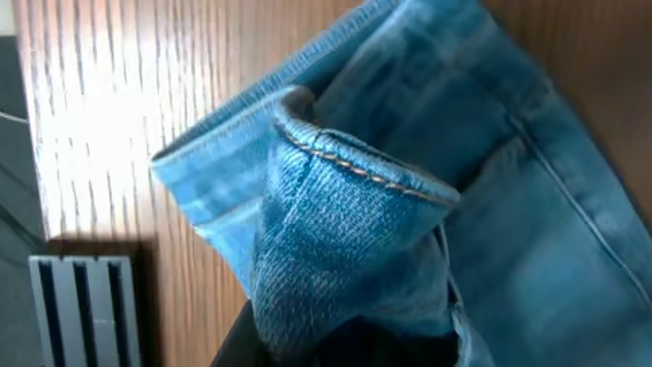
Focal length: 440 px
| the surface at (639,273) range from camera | 278 mm |
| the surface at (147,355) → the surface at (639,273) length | 302 mm |
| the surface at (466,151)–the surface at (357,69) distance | 76 mm |
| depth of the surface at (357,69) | 225 mm |
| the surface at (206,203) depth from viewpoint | 240 mm |
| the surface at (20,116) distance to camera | 985 mm |
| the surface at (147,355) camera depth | 267 mm |
